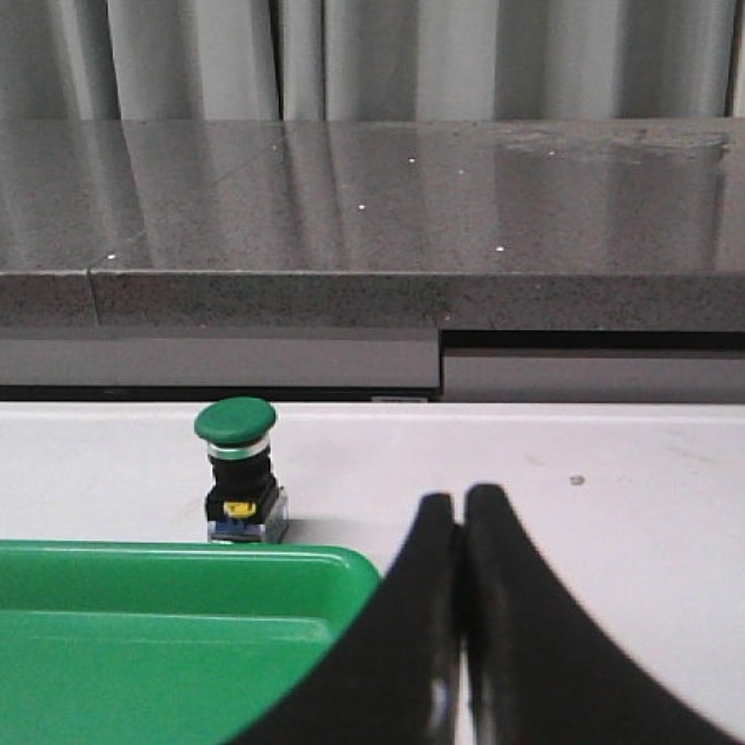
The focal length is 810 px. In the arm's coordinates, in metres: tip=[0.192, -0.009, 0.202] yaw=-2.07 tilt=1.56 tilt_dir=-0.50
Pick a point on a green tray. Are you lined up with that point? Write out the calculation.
Green tray: at (63, 641)
Going straight down, the gripper lands: below the image
Offset right in the image ≈ -0.178 m
Offset up in the image ≈ 0.191 m
Image right, in the arm's axes = (cos(yaw), sin(yaw)) = (cos(-2.07), sin(-2.07)) = (-0.479, -0.878)
Image up, in the arm's axes = (-sin(yaw), cos(yaw)) = (0.878, -0.479)
Move = offset right × image right + offset up × image up = -0.178 × (-0.479, -0.878) + 0.191 × (0.878, -0.479) = (0.253, 0.065) m
Goal = tip + move = (0.192, -0.009) + (0.253, 0.065) = (0.445, 0.056) m
Distance to move = √(0.253² + 0.065²) = 0.261 m
Lined up (within 0.02 m)? 0.261 ≥ 0.02, so no
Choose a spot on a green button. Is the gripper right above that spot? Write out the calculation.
Green button: at (233, 422)
Going straight down, the gripper lands: below the image
Offset right in the image ≈ -0.111 m
Offset up in the image ≈ 0.250 m
Image right, in the arm's axes = (cos(yaw), sin(yaw)) = (cos(-2.07), sin(-2.07)) = (-0.479, -0.878)
Image up, in the arm's axes = (-sin(yaw), cos(yaw)) = (0.878, -0.479)
Move = offset right × image right + offset up × image up = -0.111 × (-0.479, -0.878) + 0.250 × (0.878, -0.479) = (0.273, -0.022) m
Goal = tip + move = (0.192, -0.009) + (0.273, -0.022) = (0.465, -0.031) m
Distance to move = √(0.273² + (-0.022)²) = 0.274 m
Lined up (within 0.02 m)? 0.274 ≥ 0.02, so no
